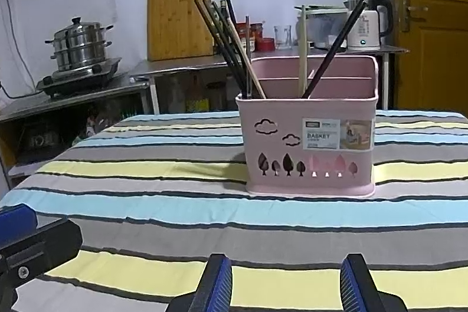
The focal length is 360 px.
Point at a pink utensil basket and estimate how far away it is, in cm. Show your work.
Position in the image: (313, 147)
Endpoints: (242, 126), (375, 126)
Span in pixels = 375 - 242 = 133 px
Physical span ≈ 13.7 cm
Depth = focal length · physical span / span in pixels = 360 · 13.7 / 133 = 37.1 cm
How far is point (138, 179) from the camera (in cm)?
45.0
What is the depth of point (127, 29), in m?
1.572
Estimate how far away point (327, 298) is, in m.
0.252
